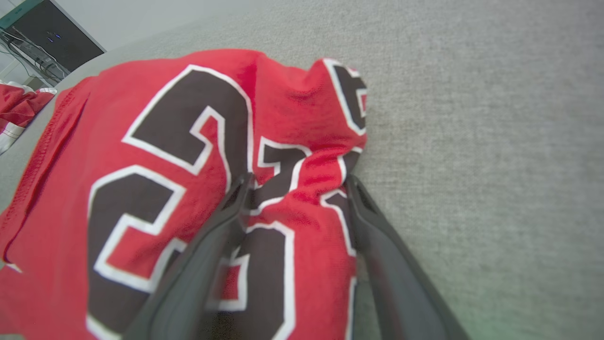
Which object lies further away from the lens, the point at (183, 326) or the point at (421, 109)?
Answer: point at (421, 109)
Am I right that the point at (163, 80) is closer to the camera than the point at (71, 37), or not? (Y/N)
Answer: Y
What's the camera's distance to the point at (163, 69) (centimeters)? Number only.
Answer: 9.8
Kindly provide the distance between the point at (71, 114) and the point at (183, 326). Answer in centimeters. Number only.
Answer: 15.2
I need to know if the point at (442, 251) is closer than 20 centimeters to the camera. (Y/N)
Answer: Y
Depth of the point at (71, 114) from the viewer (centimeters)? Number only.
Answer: 13.2
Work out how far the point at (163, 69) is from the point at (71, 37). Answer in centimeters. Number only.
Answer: 223.6
